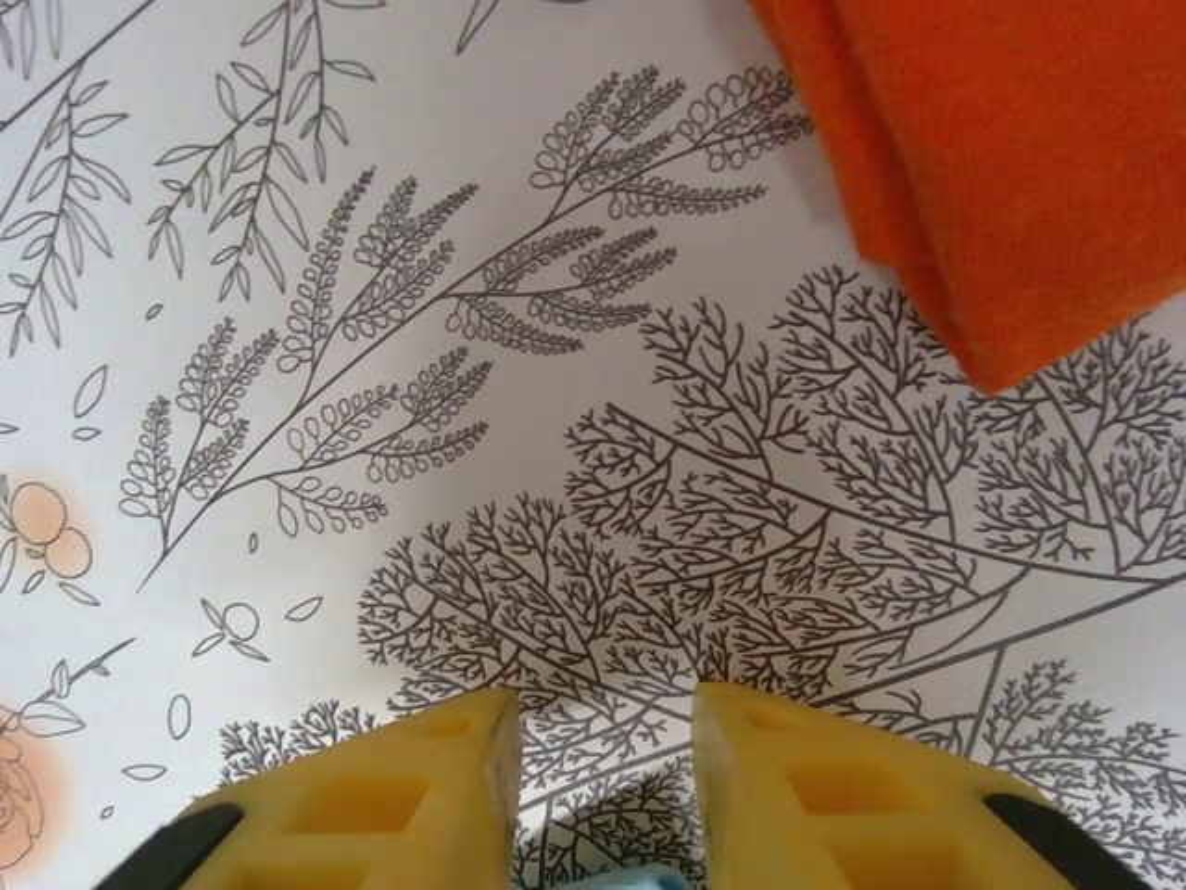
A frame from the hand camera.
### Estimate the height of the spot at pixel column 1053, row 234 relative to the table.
2cm

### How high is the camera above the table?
9cm

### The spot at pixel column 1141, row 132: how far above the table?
2cm

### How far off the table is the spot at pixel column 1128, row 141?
2cm

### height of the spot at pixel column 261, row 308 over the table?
0cm

